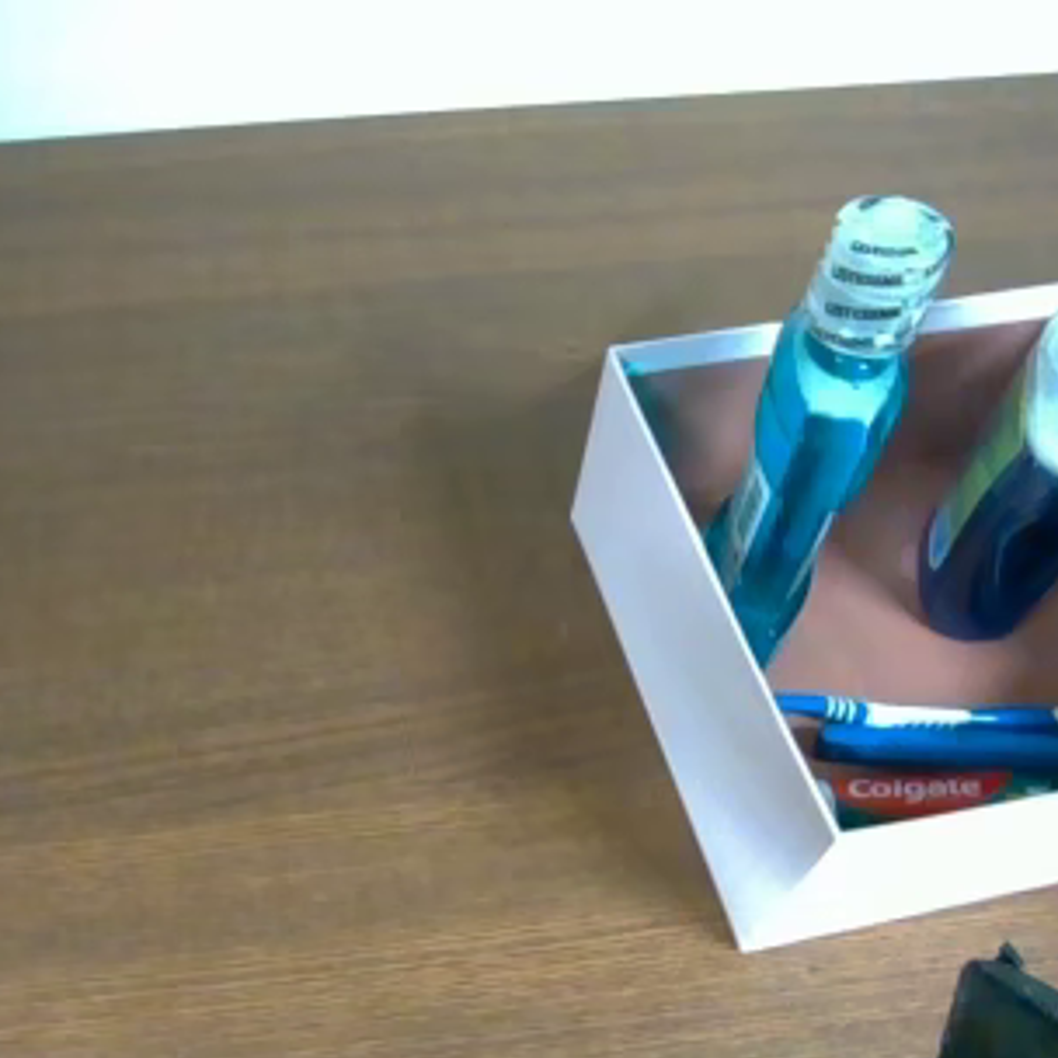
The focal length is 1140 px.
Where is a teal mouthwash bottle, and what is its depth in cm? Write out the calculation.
Position in the image: (830, 405)
Edge pixels: (761, 404), (882, 448)
Size in the image = √((882 − 761)² + (448 − 404)²) = 129 px
True size ≈ 3.7 cm
Distance from the camera = focal length × true size / size in the image = 1140 × 3.7 / 129 = 32.7 cm
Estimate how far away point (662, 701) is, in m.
0.399
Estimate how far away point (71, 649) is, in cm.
43.2
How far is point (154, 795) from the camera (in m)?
0.398
